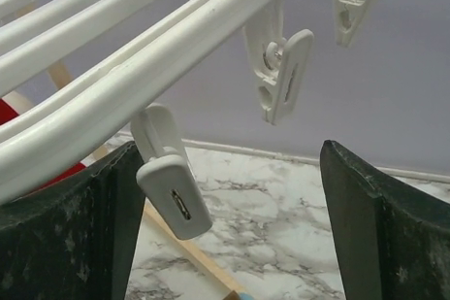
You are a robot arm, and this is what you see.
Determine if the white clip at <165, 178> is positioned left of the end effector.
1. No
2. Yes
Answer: 2
